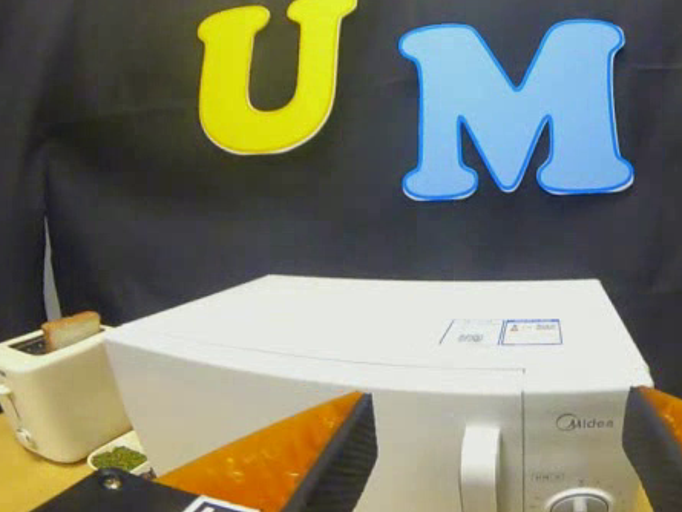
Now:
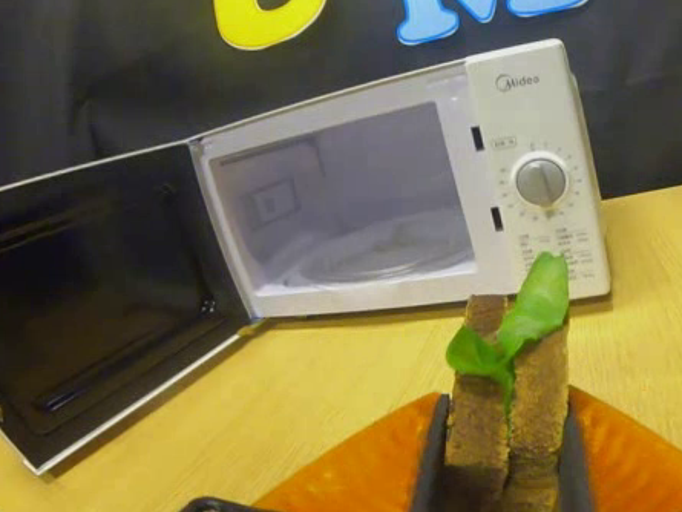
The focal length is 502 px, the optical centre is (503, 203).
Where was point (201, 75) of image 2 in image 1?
[170, 159]
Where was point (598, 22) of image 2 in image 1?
[635, 212]
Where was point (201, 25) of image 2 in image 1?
[182, 103]
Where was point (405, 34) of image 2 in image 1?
[412, 186]
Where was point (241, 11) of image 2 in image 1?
[229, 101]
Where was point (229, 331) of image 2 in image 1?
out of view
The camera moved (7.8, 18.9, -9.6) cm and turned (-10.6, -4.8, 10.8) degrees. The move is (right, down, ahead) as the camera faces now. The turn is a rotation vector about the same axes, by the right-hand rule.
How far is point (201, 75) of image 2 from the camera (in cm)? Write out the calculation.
Match in image 1: (170, 159)
Lens distortion: too large to triangulate
Depth by eye ≈ 88.9 cm
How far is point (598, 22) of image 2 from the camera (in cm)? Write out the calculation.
Match in image 1: (635, 212)
Lens distortion: too large to triangulate
Depth by eye ≈ 76.3 cm
